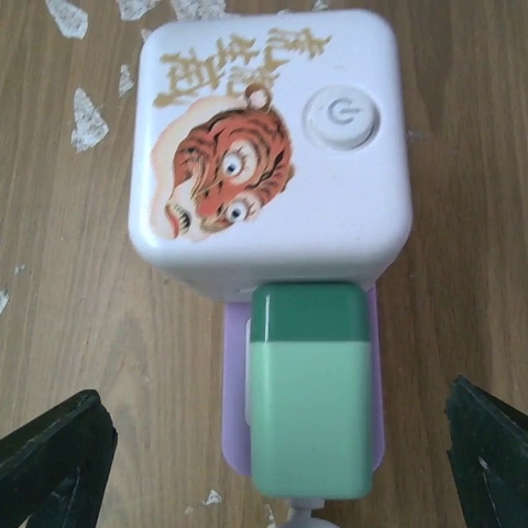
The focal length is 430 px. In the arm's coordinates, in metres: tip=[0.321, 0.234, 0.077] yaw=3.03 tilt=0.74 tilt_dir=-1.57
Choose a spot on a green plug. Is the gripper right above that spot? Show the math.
Green plug: pixel (309, 332)
Spot straight below the gripper: (279, 413)
Gap right in the image ≈ 0.007 m
Gap up in the image ≈ 0.017 m
Image right, in the arm's axes = (cos(yaw), sin(yaw)) = (cos(3.03), sin(3.03)) = (-0.994, 0.111)
Image up, in the arm's axes = (-sin(yaw), cos(yaw)) = (-0.111, -0.994)
Move = gap right × image right + gap up × image up = 0.007 × (-0.994, 0.111) + 0.017 × (-0.111, -0.994) = (-0.009, -0.016) m
Goal = tip + move = (0.321, 0.234) + (-0.009, -0.016) = (0.312, 0.218) m
Distance to move = √((-0.009)² + (-0.016)²) = 0.018 m
Lined up (within 0.02 m)? 0.018 < 0.02, so yes
